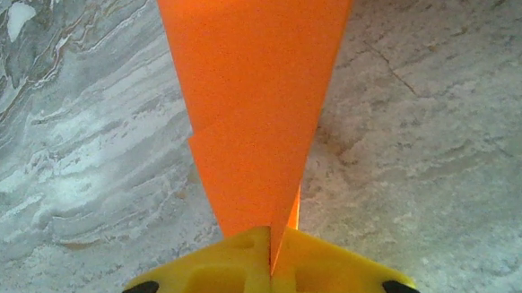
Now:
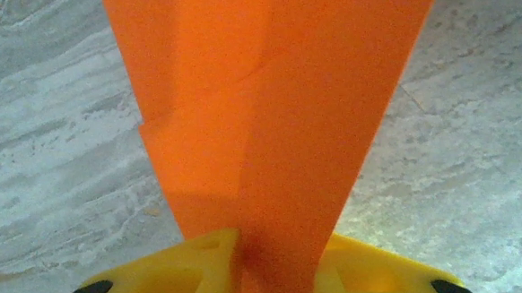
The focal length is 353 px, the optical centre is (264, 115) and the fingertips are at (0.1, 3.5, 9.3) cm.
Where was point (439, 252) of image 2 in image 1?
[439, 241]
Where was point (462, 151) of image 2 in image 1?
[460, 134]
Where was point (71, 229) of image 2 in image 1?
[124, 209]
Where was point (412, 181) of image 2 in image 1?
[407, 166]
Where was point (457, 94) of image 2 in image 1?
[452, 75]
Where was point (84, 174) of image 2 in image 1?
[133, 163]
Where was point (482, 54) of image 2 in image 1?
[477, 31]
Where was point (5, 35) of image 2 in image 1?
[84, 58]
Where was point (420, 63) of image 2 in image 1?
[411, 46]
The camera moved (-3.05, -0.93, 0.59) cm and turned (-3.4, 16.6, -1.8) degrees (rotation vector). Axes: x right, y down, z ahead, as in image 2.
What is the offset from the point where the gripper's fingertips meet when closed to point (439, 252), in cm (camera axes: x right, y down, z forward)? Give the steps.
In image 1: (439, 241)
Lens distortion: small
With the camera's turn undone = (439, 241) rotated by (3.4, -16.6, 1.8) degrees = (320, 211)
Disparity in x = 320 - 439 = -119 px
Pixels from centre = 320 - 264 = 56 px
Depth = (focal length × move right - pixels from centre × move ahead) / disparity = (353 × (-3.05) - 56 × 0.59) / (-119) = (-1076.65 - 33.04) / (-119) = -1109.69 / (-119) = 9.3 cm
Right of the camera = (x - centre x) × depth / focal length = (439 - 264) × 9.3 / 353 = 4.6 cm
Down from the camera = (y - centre y) × depth / focal length = (252 - 115) × 9.3 / 353 = 3.6 cm
Offset = (right, down, depth) - fingertips = (4.6, 3.6, 9.3) - (0.1, 3.5, 9.3) = (4.5, 0.1, 0.0) cm
If I closed now, would that point be between the fingertips? maybe
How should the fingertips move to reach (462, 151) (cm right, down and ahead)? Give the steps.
In image 1: (460, 134)
Lens distortion: small
With the camera's turn undone = (460, 134) rotated by (3.4, -16.6, 1.8) degrees = (341, 116)
Disparity in x = 341 - 462 = -121 px
Pixels from centre = 341 - 264 = 77 px
Depth = (focal length × move right - pixels from centre × move ahead) / disparity = (353 × (-3.05) - 77 × 0.59) / (-121) = (-1076.65 - 45.43) / (-121) = -1122.08 / (-121) = 9.3 cm
Right of the camera = (x - centre x) × depth / focal length = (462 - 264) × 9.3 / 353 = 5.2 cm
Down from the camera = (y - centre y) × depth / focal length = (151 - 115) × 9.3 / 353 = 0.9 cm
Offset = (right, down, depth) - fingertips = (5.2, 0.9, 9.3) - (0.1, 3.5, 9.3) = (5.1, -2.6, 0.0) cm
If I closed now, would that point be between the fingertips? no
